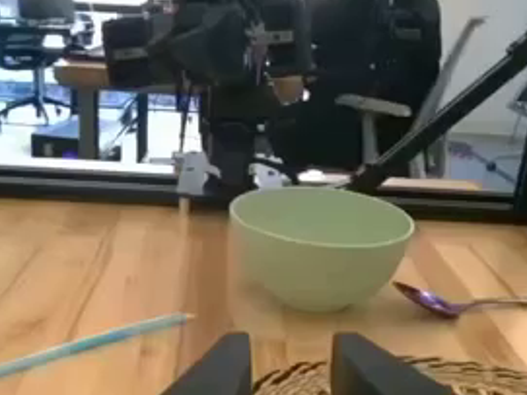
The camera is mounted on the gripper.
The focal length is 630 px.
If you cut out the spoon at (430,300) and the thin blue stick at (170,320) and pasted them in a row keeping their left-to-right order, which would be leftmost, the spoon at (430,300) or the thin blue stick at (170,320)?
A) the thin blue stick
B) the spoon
A

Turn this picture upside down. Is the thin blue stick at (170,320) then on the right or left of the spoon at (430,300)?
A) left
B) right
B

